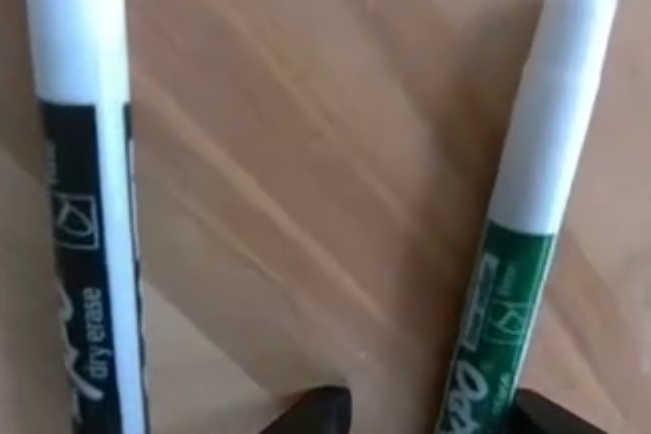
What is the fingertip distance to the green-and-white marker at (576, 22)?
About 2.5 inches.

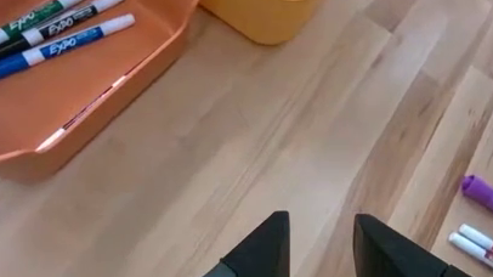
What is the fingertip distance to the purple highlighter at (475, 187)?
About 11.4 inches.

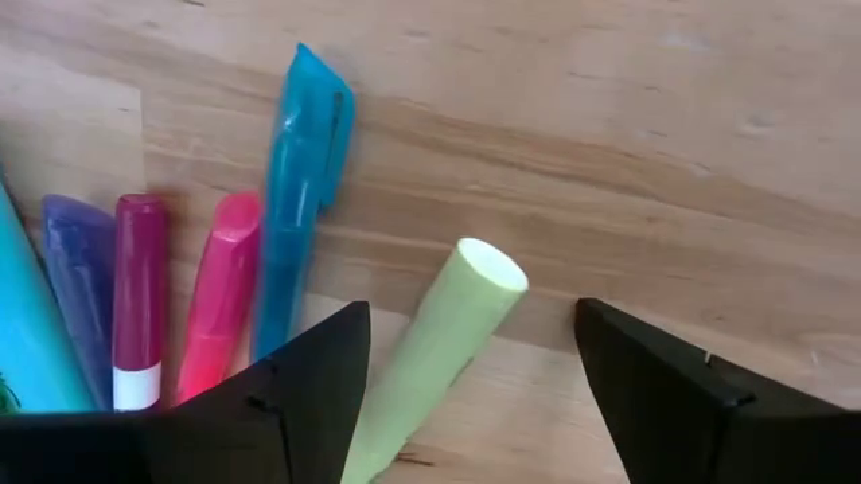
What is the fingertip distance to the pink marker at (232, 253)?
About 2.4 inches.

